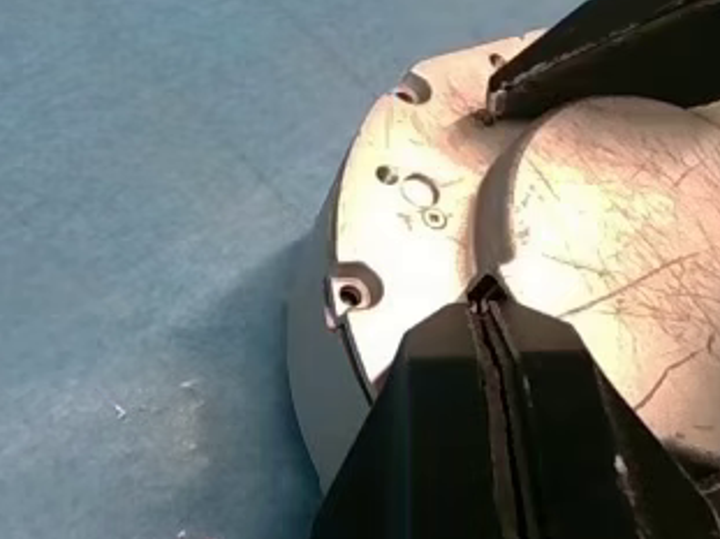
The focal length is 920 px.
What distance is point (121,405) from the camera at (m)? 0.129 m
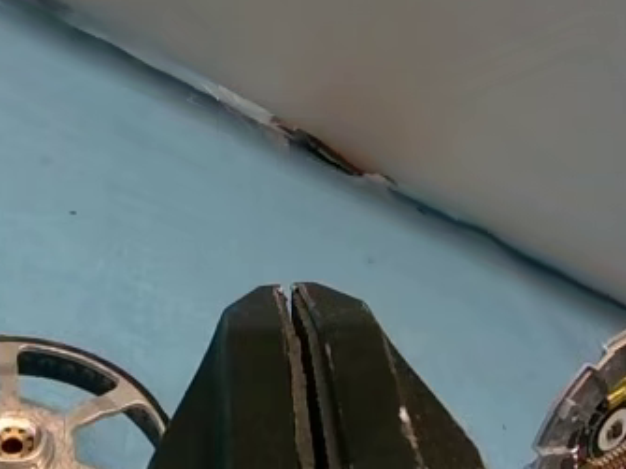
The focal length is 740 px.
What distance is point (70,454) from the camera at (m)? 0.159 m
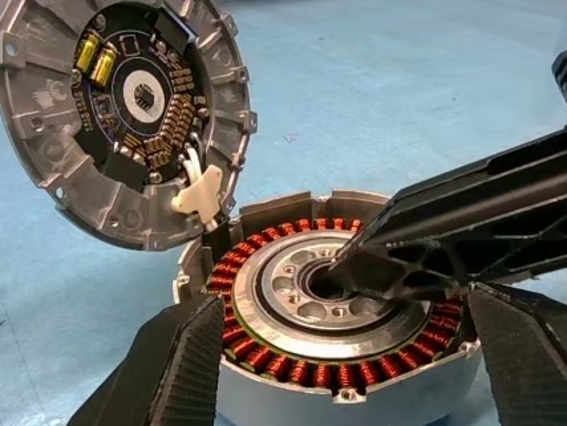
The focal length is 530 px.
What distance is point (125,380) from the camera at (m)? 0.072 m
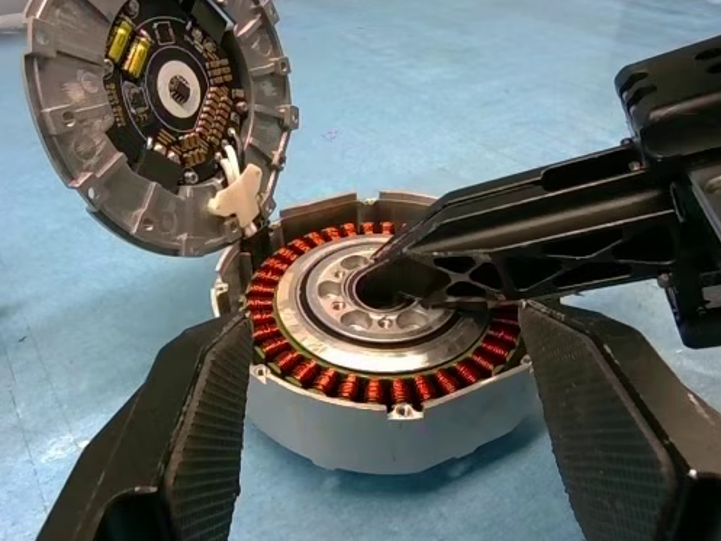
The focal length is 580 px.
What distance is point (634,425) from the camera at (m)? 0.071 m
